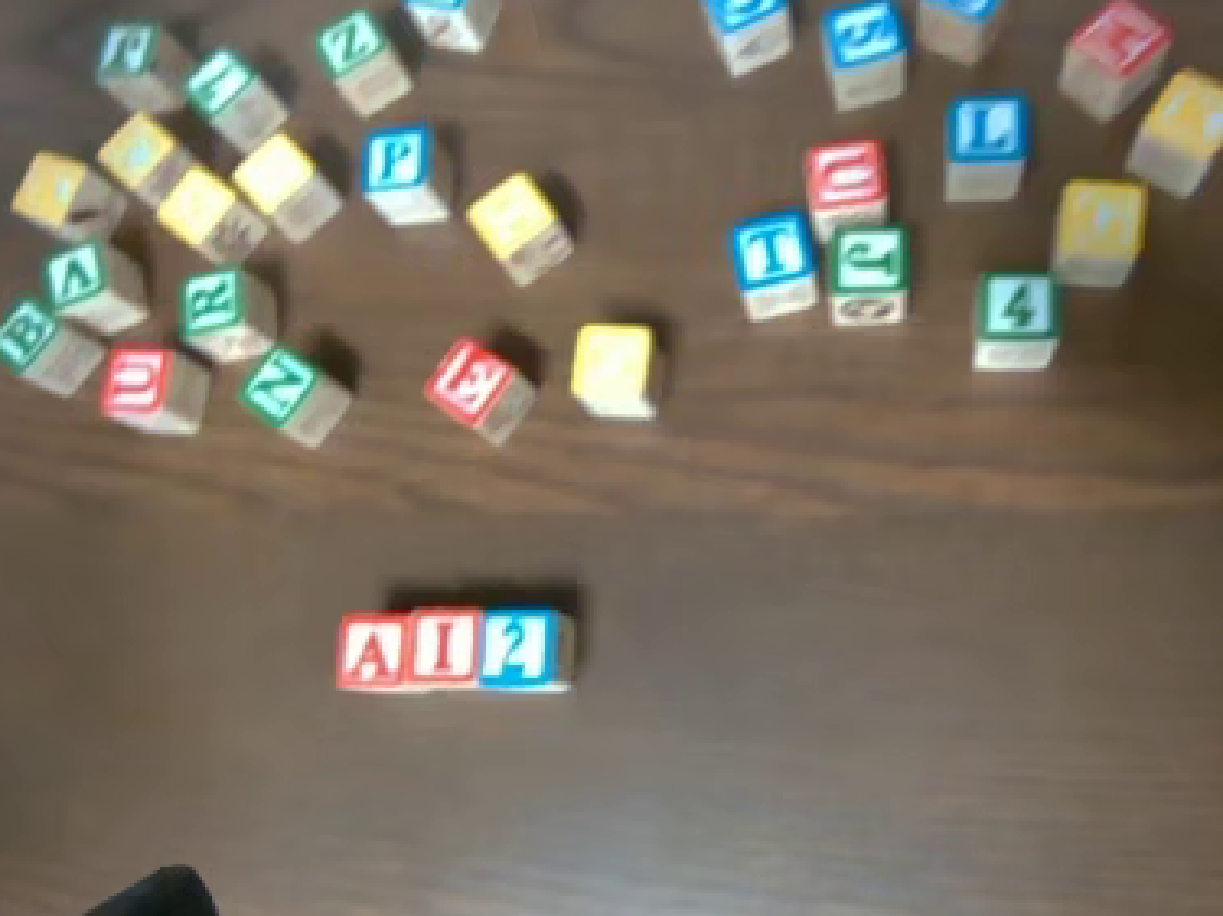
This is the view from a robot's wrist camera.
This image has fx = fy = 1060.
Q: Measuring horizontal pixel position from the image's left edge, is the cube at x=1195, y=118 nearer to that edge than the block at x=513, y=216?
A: No.
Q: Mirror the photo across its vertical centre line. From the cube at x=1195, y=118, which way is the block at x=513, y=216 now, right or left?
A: Right.
